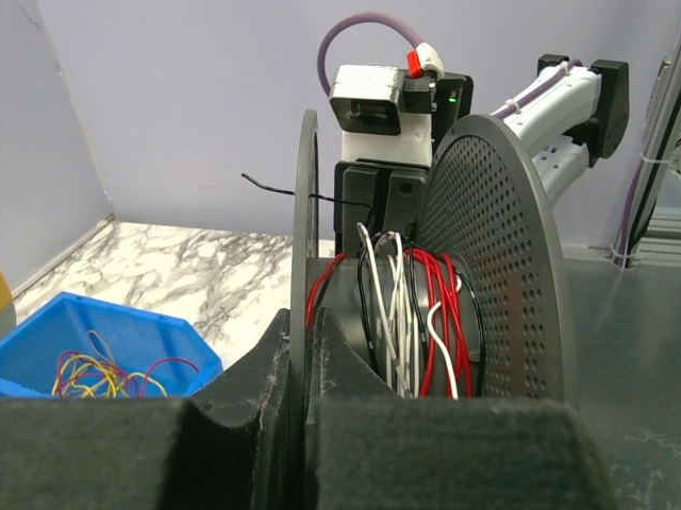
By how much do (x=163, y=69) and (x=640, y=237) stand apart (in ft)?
2.857

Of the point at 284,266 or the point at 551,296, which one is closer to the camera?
the point at 551,296

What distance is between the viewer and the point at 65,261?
875 millimetres

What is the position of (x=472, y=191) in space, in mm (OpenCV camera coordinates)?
(49, -23, 171)

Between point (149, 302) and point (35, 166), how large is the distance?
35.8 centimetres

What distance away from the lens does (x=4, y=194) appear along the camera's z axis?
0.783 m

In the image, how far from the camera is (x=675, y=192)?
965mm

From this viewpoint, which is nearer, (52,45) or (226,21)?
(226,21)

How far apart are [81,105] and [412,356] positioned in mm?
990

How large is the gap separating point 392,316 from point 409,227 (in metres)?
0.128

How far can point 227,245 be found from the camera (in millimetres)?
891

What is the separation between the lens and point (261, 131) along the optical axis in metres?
0.851

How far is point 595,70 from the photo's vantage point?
49.6 cm

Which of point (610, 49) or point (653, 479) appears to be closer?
point (653, 479)

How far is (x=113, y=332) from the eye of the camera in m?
0.595

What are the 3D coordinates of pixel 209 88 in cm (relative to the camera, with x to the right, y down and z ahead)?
(-23.8, -30.1, 82.9)

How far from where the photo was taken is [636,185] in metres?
0.722

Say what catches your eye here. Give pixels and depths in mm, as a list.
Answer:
- spool flange (302, 214): 110 mm
